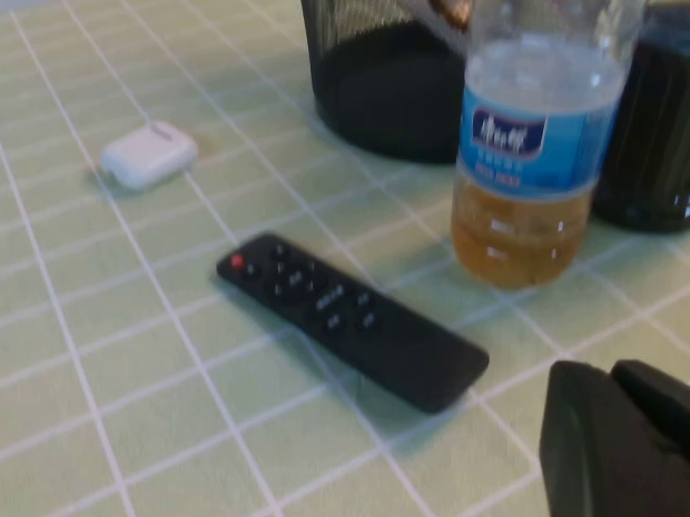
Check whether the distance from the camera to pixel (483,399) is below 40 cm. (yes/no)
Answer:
yes
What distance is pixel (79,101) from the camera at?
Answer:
Roughly 49.8 cm from the viewpoint.
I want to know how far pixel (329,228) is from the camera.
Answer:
Around 37.6 cm.
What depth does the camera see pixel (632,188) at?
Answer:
Around 34.8 cm.
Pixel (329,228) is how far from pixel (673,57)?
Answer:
Roughly 18.5 cm.
